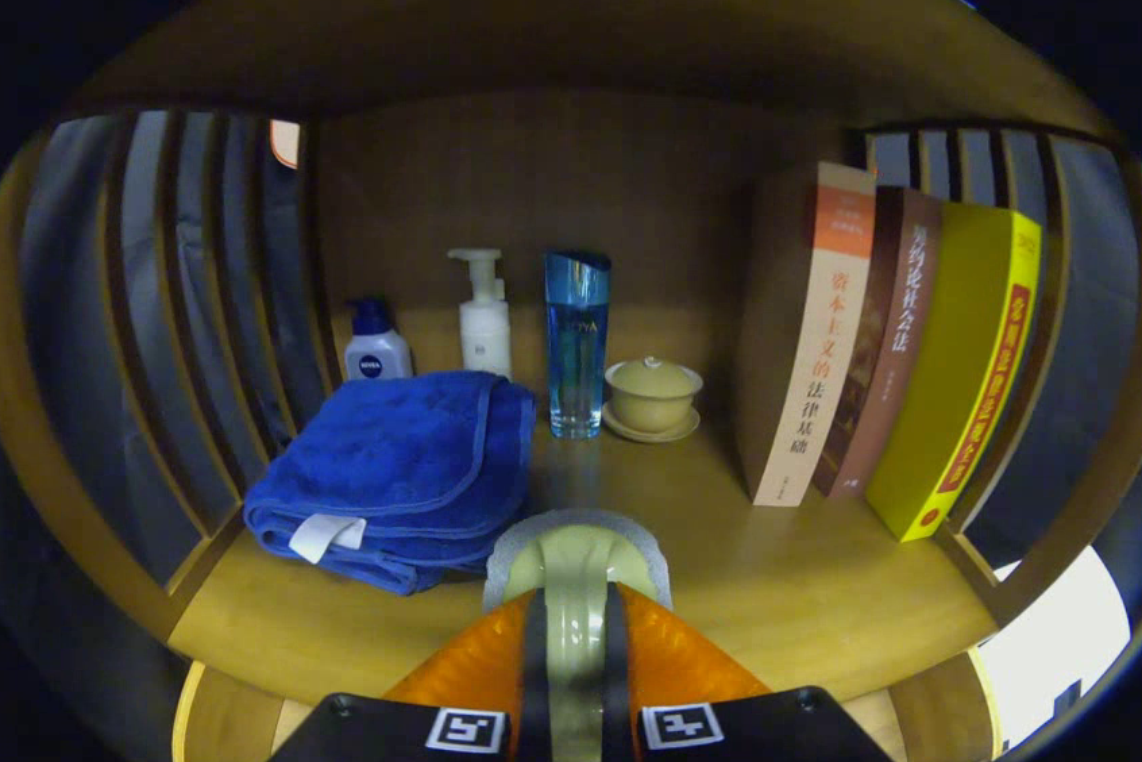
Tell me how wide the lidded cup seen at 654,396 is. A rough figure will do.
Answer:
About 9 centimeters, judging by the image.
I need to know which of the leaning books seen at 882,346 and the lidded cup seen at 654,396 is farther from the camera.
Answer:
I'd go with the lidded cup.
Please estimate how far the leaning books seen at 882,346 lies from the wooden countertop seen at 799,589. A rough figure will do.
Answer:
Roughly 20 centimeters in a straight line.
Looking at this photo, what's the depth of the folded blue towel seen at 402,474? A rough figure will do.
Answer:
25 centimeters from the camera.
